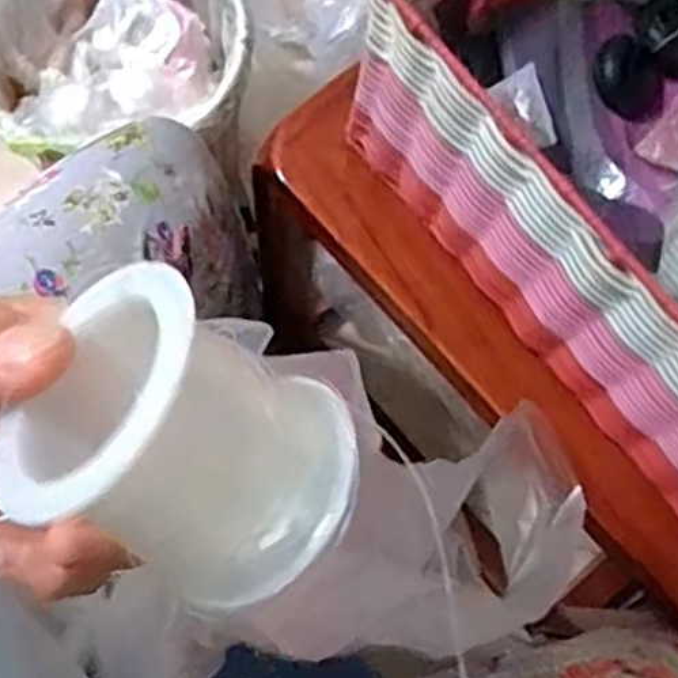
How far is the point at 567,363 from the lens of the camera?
1.782 ft

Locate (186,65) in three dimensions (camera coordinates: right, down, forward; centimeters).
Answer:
(-14.5, -26.0, 87.7)

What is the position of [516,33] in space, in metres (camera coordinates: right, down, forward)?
(0.099, -0.170, 0.522)

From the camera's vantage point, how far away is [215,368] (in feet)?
0.51

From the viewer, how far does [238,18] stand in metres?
0.82

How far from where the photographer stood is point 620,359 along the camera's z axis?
1.540ft

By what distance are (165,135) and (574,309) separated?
0.800ft

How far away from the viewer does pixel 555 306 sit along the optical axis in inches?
19.06

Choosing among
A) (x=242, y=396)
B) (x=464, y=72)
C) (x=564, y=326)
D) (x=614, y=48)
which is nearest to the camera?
(x=242, y=396)

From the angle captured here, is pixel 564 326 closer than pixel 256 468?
No

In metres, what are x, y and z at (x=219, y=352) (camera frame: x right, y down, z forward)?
(-0.021, 0.002, 0.156)

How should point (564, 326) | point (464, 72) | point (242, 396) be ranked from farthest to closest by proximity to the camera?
point (564, 326) > point (464, 72) > point (242, 396)

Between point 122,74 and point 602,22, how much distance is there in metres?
0.46

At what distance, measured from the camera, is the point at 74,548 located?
0.19 m

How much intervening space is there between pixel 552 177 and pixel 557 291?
3.22 inches

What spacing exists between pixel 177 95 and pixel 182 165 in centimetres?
37.3

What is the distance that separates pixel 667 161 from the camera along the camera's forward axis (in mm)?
548

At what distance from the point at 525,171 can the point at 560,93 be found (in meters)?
0.12

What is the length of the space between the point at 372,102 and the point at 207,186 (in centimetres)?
10.6

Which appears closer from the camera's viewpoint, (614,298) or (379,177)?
(614,298)

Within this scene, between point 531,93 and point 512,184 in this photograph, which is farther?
point 531,93

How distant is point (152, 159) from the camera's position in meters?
0.50

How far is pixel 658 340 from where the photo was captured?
0.43m
